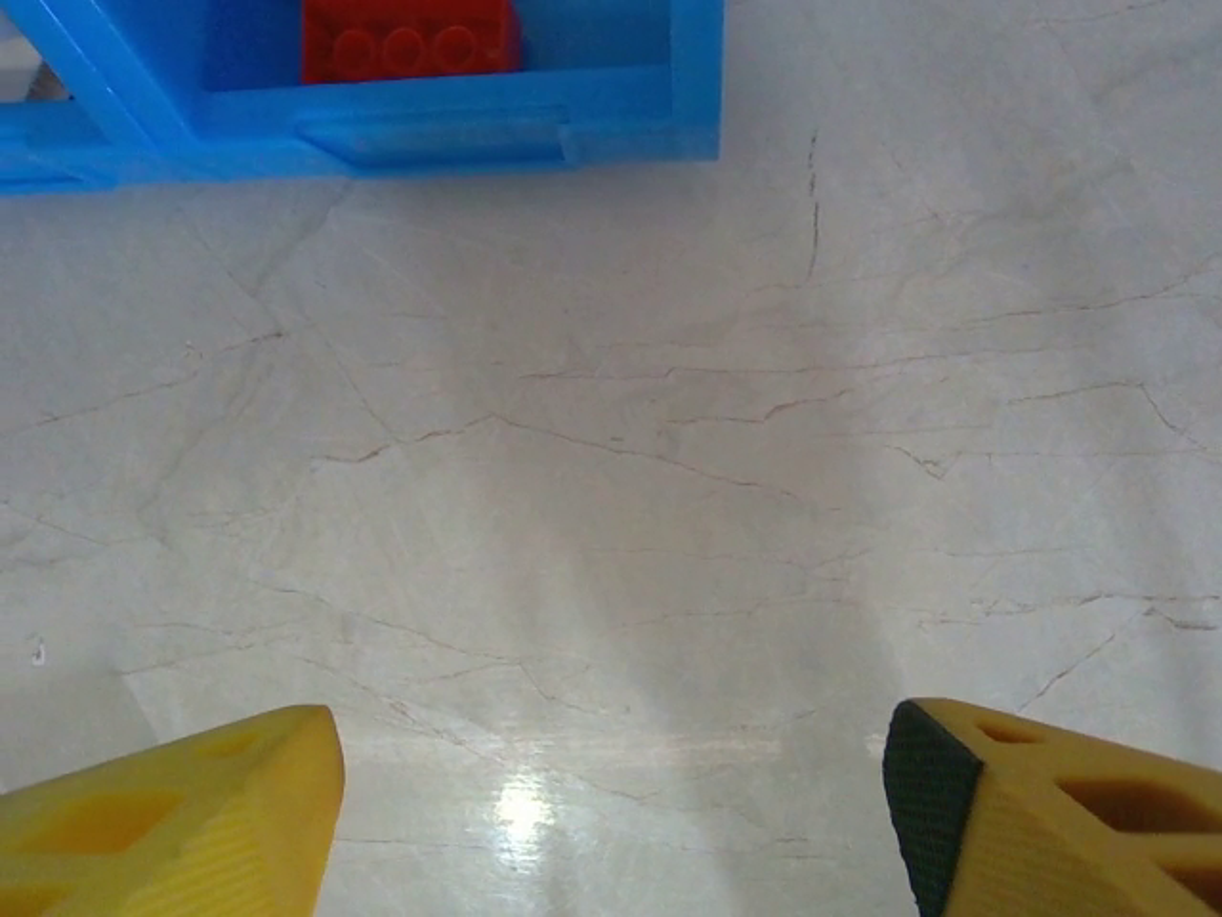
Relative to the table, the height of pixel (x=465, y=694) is 0 in.
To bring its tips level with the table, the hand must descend 6 in.
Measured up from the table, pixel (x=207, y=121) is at 2 in.
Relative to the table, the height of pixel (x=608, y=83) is 2 in.
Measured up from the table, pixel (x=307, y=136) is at 2 in.
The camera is 10 in above the table.
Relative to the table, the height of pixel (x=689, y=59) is 3 in.
